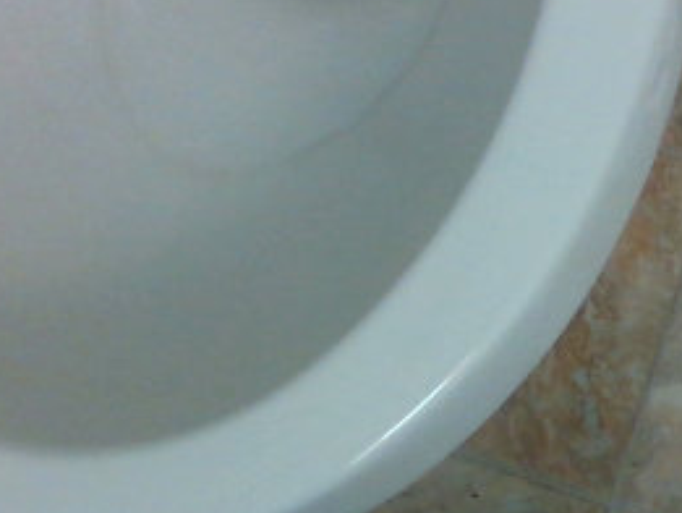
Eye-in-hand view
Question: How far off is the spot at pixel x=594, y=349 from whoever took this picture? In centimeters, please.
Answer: 86.4cm

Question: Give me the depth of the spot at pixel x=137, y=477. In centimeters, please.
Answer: 53.3cm

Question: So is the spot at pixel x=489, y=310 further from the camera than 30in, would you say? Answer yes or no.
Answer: no

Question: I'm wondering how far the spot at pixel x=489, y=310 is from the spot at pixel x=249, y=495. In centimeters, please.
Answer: 9.9cm

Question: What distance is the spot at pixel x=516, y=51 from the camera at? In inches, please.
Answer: 21.0in

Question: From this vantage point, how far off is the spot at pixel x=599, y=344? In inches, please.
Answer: 34.0in

